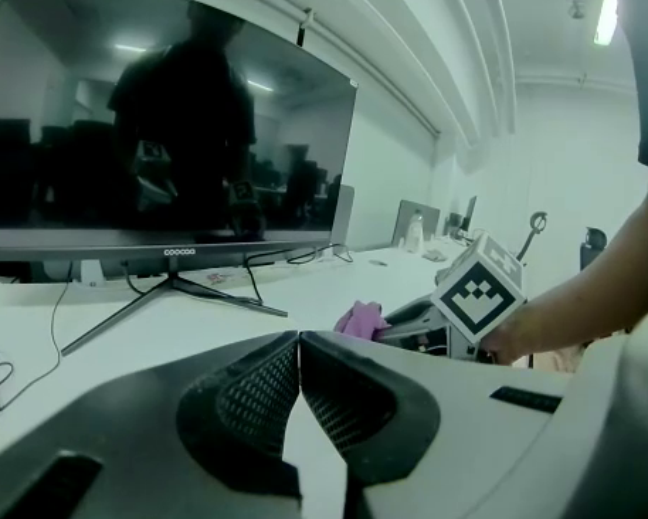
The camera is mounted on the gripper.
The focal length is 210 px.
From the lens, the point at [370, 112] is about 1.061 meters away.
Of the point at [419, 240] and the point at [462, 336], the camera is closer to the point at [462, 336].
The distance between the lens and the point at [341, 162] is 0.408 meters.
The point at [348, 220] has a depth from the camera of 0.723 meters.
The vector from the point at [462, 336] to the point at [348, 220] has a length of 0.570 meters.
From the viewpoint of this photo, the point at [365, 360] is 0.083 meters away.
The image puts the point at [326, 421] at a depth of 0.094 meters.
